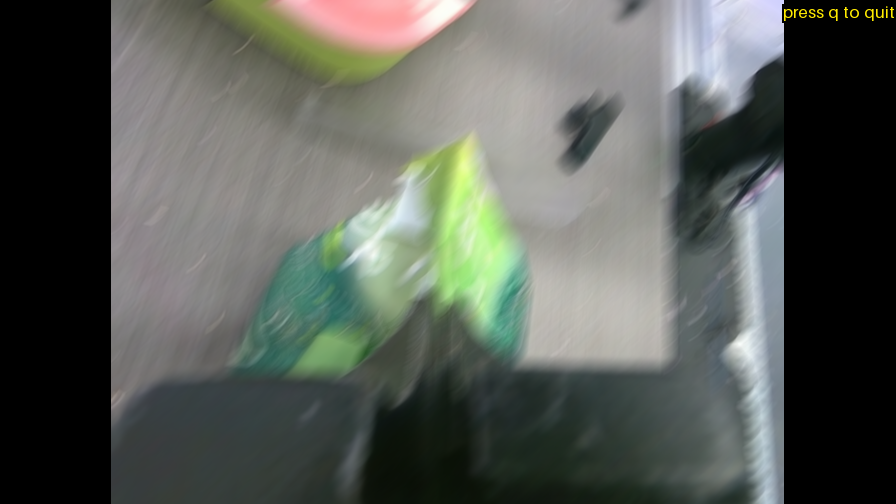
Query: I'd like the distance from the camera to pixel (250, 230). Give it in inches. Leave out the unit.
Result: 11.1
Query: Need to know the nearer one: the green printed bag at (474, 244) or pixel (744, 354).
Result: green printed bag at (474, 244)
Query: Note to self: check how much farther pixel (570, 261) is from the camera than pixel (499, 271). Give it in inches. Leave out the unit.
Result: 7.9
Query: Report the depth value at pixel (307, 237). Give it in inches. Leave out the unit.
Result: 11.6
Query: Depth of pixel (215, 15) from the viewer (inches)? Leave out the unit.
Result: 12.1
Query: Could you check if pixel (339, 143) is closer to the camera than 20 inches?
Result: Yep
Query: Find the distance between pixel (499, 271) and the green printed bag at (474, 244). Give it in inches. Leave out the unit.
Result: 1.0
